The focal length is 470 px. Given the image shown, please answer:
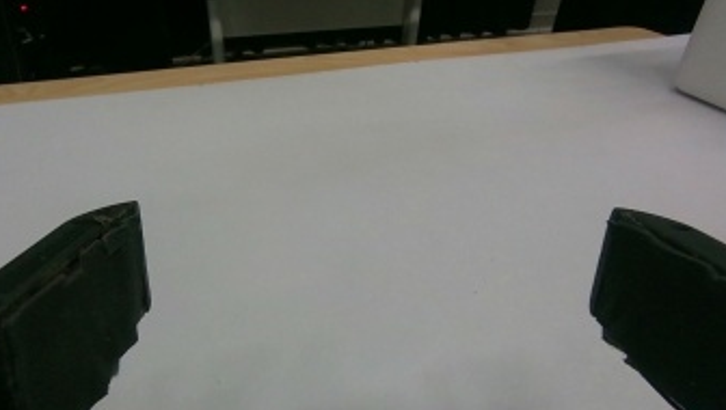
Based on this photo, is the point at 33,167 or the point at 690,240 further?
the point at 33,167

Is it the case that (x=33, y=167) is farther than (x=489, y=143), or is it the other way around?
(x=489, y=143)

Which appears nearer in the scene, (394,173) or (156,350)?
(156,350)

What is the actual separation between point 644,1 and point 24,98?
4.709 ft

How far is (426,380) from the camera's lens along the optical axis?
0.570 feet

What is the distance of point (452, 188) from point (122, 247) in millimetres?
221

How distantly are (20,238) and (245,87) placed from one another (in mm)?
209

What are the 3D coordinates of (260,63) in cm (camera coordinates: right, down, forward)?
(-10.6, -14.5, 47.2)

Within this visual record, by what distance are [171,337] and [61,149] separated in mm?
177

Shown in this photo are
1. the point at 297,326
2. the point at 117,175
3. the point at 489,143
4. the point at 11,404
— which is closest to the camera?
the point at 11,404

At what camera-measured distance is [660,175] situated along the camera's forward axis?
12.04 inches

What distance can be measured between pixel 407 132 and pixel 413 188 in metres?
0.068

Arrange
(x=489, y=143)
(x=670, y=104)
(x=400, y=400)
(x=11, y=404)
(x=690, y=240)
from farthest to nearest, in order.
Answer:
1. (x=670, y=104)
2. (x=489, y=143)
3. (x=400, y=400)
4. (x=690, y=240)
5. (x=11, y=404)

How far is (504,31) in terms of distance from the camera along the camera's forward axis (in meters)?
2.600

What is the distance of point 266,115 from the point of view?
0.337m

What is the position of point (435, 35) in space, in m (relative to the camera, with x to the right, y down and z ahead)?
(0.366, -0.870, 2.440)

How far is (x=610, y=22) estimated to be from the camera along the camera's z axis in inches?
54.46

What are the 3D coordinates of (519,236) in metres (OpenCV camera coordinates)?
(0.080, 0.016, 0.247)

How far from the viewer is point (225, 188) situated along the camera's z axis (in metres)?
0.260

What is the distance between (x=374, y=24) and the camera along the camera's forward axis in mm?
1819

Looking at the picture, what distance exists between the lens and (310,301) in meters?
0.199

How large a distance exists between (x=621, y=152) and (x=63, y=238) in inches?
13.46

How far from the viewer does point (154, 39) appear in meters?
1.518
